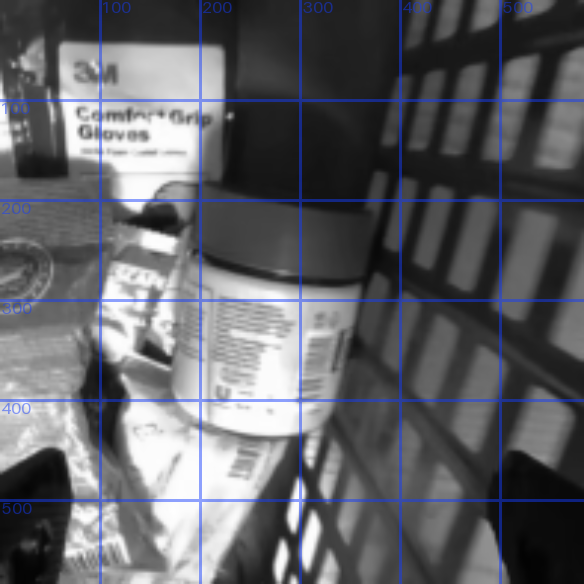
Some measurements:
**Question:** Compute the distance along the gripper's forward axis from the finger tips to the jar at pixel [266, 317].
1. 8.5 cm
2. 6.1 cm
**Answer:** 1

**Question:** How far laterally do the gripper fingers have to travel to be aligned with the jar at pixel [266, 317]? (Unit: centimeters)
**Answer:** 0.3 cm left

